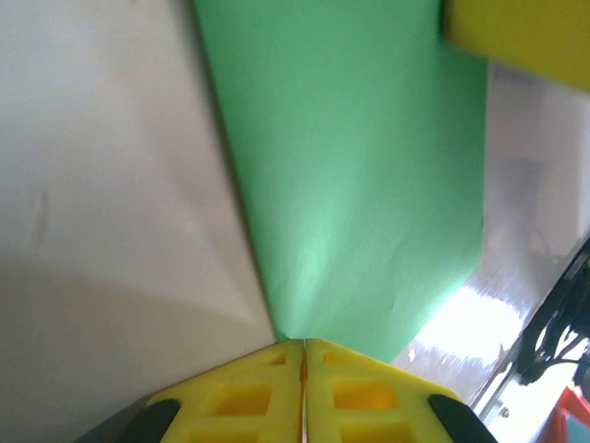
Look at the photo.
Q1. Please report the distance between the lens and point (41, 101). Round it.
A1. ~2 in

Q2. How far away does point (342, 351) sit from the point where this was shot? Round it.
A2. ~3 in

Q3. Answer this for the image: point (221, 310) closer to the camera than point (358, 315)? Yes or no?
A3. yes

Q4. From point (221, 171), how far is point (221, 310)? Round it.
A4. ~1 in

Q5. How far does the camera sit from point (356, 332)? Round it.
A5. ~4 in

